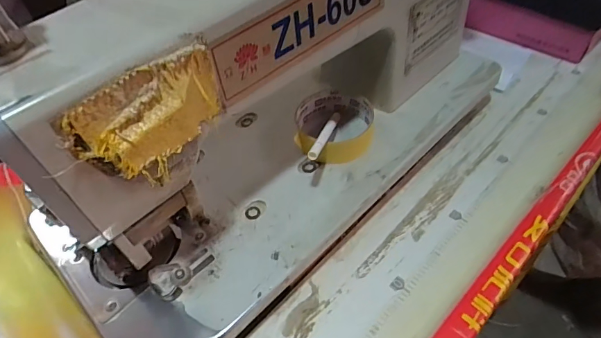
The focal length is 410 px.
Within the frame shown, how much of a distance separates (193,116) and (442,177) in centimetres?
31.2

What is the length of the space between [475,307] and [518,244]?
82mm

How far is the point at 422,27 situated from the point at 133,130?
0.305 meters

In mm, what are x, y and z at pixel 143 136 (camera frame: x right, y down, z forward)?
(-88, -18, 231)

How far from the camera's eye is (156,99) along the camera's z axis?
0.232 metres

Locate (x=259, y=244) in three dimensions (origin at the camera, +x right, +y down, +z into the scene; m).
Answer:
(-0.036, 0.067, 0.363)

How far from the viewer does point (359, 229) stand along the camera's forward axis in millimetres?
427

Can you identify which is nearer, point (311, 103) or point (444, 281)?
point (444, 281)

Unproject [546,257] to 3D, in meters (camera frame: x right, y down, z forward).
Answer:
(0.561, 0.202, 0.941)

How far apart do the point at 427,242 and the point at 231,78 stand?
258 mm

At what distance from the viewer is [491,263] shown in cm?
38.8

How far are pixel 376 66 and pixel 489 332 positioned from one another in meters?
0.979

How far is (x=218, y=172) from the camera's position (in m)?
0.426

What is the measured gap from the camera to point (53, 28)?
0.236 meters

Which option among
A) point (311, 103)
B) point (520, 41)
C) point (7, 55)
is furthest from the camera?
point (520, 41)

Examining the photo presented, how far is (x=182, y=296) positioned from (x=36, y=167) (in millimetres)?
170

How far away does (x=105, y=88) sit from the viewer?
21.3 centimetres

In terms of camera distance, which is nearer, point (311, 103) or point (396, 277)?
point (396, 277)

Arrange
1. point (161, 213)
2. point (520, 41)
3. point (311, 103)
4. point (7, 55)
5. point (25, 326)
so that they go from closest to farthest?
point (7, 55) → point (161, 213) → point (25, 326) → point (311, 103) → point (520, 41)

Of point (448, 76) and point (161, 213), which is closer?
point (161, 213)

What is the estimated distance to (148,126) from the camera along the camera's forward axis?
231mm

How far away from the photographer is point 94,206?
0.250 m

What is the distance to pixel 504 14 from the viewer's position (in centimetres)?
61.3
